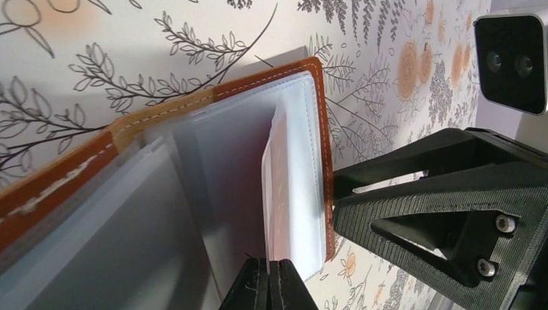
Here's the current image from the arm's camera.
Which of these two is further from the camera: the red card @ (275,203), the card holder @ (50,195)? Answer in a sentence. Seen from the camera, of the red card @ (275,203) and the card holder @ (50,195) the further one is the red card.
Along the camera's viewing axis, how much farther is the spot at (461,35) than the spot at (488,244)? (in mm) Answer in a sentence. Relative to the spot at (488,244), the spot at (461,35) is further back by 205 millimeters.
Range to the spot at (375,297)? (in mm) Answer in a sentence. The camera is separated from the spot at (375,297) by 266 millimeters.
Need the camera-distance difference: the spot at (373,241) minus the spot at (7,238). (in mm) Answer in a sentence. Relative to the spot at (7,238), the spot at (373,241) is further back by 79 millimeters.
At what distance from the camera does the spot at (73,167) appear? (in mm) Answer in a sentence. The camera sees the spot at (73,167) at a depth of 77 millimeters.
Depth to the spot at (289,245), please. (in mm) Answer in a sentence. In this image, the depth of the spot at (289,245) is roughly 145 millimeters.
